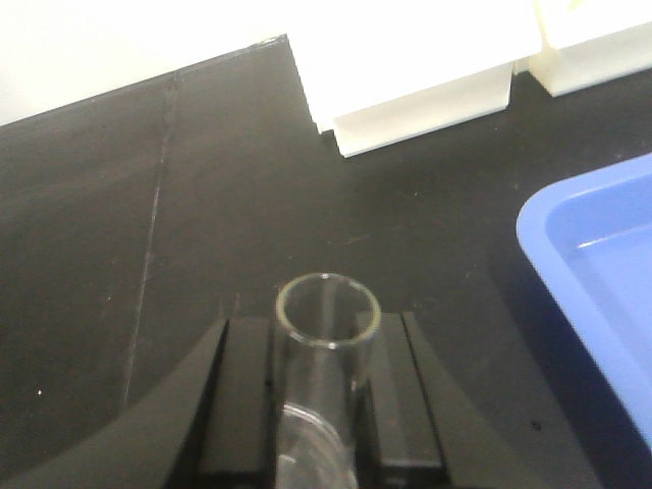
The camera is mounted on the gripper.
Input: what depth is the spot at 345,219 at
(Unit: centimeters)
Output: Close to 33.8 centimeters.
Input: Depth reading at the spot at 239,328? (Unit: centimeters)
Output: That's 10.4 centimeters.
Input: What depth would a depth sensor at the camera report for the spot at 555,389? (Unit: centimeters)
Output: 22.5 centimeters from the camera.
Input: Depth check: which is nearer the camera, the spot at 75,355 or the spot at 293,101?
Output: The closer one is the spot at 75,355.
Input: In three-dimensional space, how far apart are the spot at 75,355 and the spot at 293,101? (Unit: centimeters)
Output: About 28.2 centimeters, straight-line.
